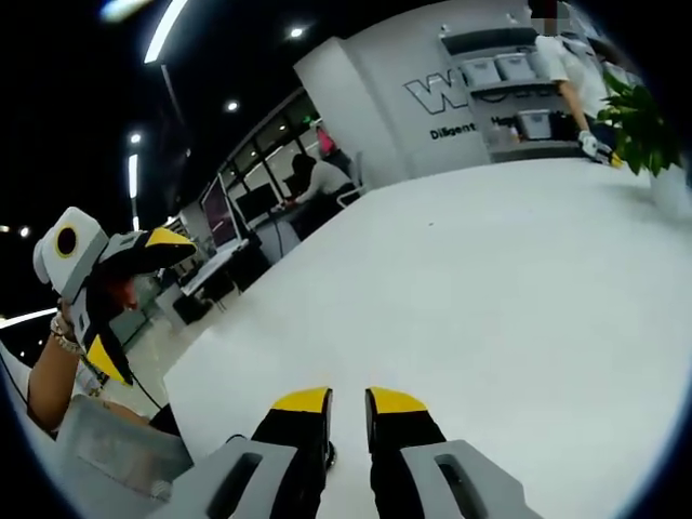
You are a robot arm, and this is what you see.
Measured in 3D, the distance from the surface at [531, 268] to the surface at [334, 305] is 30 centimetres.
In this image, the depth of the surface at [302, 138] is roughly 316 centimetres.
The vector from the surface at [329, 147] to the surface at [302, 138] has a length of 134 centimetres.
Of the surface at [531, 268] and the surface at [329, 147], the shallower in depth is the surface at [531, 268].
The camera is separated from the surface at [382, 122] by 194 centimetres.
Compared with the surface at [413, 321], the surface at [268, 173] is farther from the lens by 349 centimetres.
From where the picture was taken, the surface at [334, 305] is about 36 centimetres away.
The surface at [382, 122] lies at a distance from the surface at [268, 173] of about 258 centimetres.
